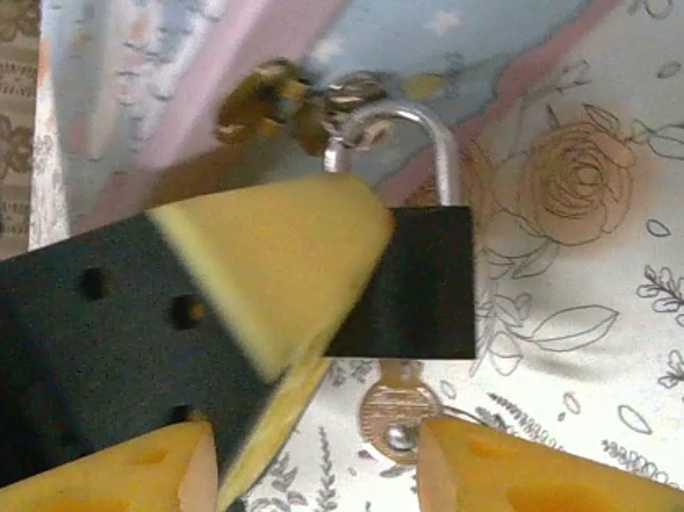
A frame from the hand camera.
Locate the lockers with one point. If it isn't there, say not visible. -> not visible
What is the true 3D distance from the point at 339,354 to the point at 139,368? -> Just about 36 mm.
